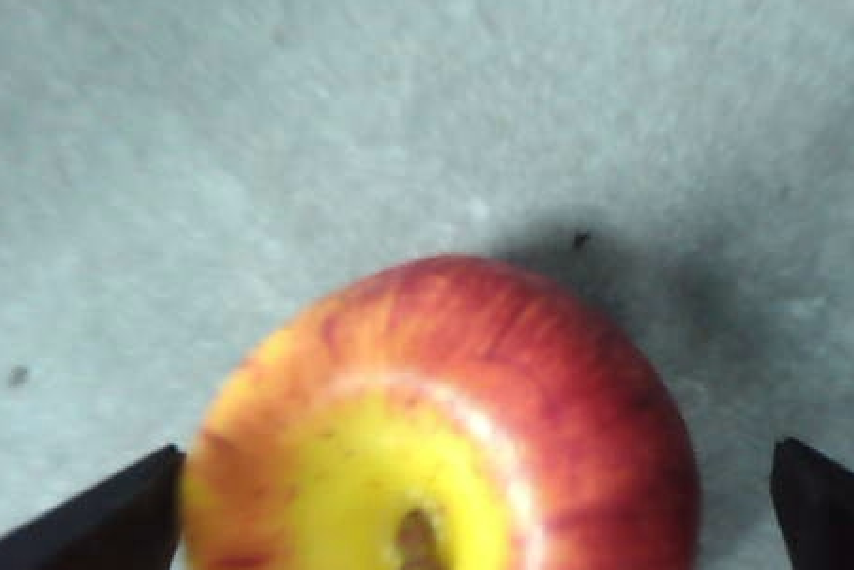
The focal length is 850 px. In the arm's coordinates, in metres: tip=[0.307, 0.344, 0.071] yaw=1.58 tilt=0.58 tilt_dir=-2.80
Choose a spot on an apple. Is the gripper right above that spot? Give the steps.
Apple: pixel (444, 517)
Going straight down, the gripper lands at: (487, 469)
Error right in the picture ≈ -0.002 m
Error up in the picture ≈ -0.005 m
Picture right, in the arm's axes = (cos(yaw), sin(yaw)) = (cos(1.58), sin(1.58)) = (-0.009, 1.000)
Picture up, in the arm's axes = (-sin(yaw), cos(yaw)) = (-1.000, -0.009)
Move = error right × picture right + error up × picture up = -0.002 × (-0.009, 1.000) + (-0.005) × (-1.000, -0.009) = (0.005, -0.002) m
Goal = tip + move = (0.307, 0.344) + (0.005, -0.002) = (0.312, 0.342) m
Distance to move = √(0.005² + (-0.002)²) = 0.005 m
Lined up (within 0.02 m)? 0.005 < 0.02, so yes
